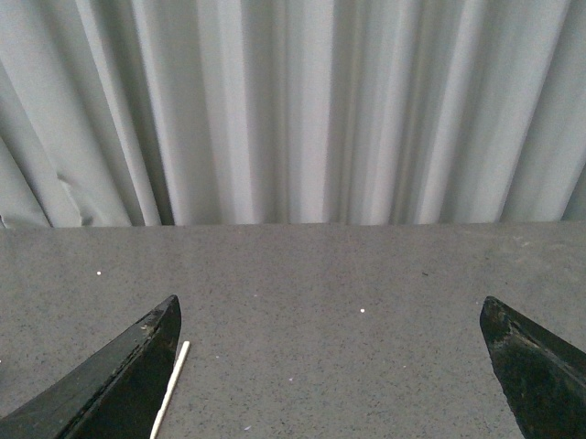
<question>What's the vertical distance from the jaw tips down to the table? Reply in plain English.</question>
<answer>The tool tip's height over the table is 28.4 centimetres.</answer>
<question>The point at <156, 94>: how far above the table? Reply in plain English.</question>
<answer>The point at <156, 94> is 24.5 centimetres above the table.</answer>
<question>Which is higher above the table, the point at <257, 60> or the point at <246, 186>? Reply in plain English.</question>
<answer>The one that's higher is the point at <257, 60>.</answer>
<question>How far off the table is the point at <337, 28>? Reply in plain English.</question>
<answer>The point at <337, 28> is 33.6 centimetres above the table.</answer>
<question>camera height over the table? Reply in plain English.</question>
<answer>The camera is 35.4 centimetres above the table.</answer>
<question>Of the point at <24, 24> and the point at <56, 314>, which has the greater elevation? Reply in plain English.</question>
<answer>The one that's higher is the point at <24, 24>.</answer>
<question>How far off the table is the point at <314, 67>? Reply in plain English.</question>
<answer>Relative to the table, the height of the point at <314, 67> is 28.1 centimetres.</answer>
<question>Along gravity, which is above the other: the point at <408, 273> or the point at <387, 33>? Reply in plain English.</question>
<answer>The one that's higher is the point at <387, 33>.</answer>
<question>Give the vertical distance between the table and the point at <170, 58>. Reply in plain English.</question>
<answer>Measured up from the table, the point at <170, 58> is at 29.6 centimetres.</answer>
